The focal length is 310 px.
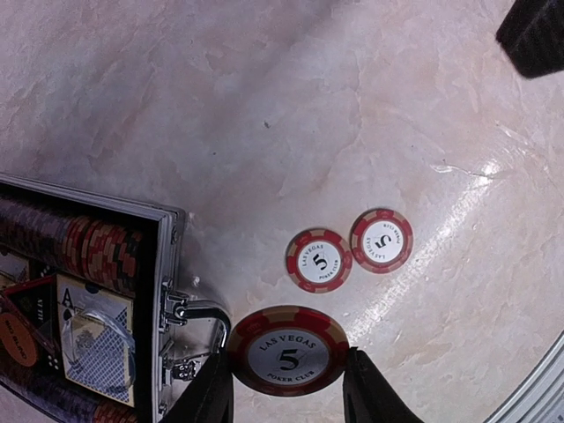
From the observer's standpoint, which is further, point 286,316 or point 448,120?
point 448,120

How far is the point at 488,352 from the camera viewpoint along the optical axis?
18.7 cm

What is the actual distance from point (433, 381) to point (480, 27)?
26.6 cm

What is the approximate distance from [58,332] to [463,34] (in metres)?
0.36

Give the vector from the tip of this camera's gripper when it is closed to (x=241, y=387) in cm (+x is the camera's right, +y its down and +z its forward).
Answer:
(-3.1, 7.4, 10.3)

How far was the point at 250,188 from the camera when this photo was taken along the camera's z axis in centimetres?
18.7

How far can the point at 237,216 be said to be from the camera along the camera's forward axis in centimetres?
18.9

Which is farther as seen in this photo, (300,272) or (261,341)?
(300,272)

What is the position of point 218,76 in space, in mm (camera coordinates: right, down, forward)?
(-41, -87, 183)

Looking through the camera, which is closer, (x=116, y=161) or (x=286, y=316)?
(x=286, y=316)

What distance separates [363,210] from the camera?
18.5 cm

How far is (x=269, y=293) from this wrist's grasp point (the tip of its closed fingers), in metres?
0.10

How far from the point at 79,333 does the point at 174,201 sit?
11.6 centimetres

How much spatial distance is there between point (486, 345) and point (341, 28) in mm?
250

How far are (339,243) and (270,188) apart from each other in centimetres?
5.3

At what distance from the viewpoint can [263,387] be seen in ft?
0.32

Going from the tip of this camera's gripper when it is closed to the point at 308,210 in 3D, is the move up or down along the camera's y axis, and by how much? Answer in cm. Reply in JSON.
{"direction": "up", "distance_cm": 5.2}

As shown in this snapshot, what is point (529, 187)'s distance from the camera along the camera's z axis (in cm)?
17.7

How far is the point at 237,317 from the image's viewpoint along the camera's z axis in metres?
0.19

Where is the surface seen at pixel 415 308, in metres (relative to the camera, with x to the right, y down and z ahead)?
(0.088, 0.064, 0.187)

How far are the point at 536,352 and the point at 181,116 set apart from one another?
1.097ft

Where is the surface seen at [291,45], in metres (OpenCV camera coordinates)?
(0.005, -0.106, 0.180)

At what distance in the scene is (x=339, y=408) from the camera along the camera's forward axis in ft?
0.64

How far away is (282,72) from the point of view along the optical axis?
0.595ft

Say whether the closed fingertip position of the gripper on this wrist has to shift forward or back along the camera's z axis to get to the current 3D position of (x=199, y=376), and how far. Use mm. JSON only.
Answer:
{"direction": "back", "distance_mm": 18}
